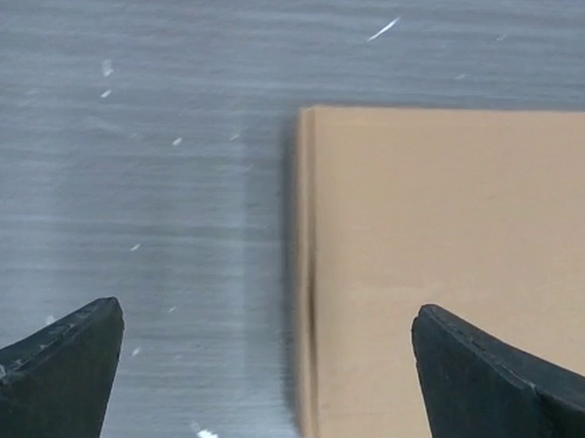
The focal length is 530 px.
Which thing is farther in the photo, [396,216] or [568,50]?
[568,50]

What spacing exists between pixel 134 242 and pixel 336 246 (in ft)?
0.438

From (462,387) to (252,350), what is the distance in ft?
0.768

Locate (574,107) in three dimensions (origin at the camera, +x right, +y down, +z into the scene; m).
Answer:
(0.194, -0.077, 0.376)

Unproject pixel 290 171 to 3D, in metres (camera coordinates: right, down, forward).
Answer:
(-0.002, -0.031, 0.349)

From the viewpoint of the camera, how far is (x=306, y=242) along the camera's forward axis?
28.1cm

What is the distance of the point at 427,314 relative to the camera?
5.42 inches

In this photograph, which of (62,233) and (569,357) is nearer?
(569,357)

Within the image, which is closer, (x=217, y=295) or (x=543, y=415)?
(x=543, y=415)

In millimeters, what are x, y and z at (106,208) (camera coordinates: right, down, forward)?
(-118, -6, 334)

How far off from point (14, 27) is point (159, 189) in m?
0.144

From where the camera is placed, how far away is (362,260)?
281 millimetres

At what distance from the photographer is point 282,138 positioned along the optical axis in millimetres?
352

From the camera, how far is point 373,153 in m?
0.290

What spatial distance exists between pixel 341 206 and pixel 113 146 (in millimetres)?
157

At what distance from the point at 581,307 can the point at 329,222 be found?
14.5 cm

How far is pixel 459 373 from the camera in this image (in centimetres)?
11.2

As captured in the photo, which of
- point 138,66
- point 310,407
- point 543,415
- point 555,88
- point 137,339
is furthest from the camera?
point 555,88

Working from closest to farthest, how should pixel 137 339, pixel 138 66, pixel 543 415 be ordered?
pixel 543 415 → pixel 137 339 → pixel 138 66

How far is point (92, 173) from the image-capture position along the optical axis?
0.336m

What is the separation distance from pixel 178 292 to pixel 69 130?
4.95 inches

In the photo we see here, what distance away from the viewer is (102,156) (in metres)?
0.338

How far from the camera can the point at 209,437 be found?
0.321 meters
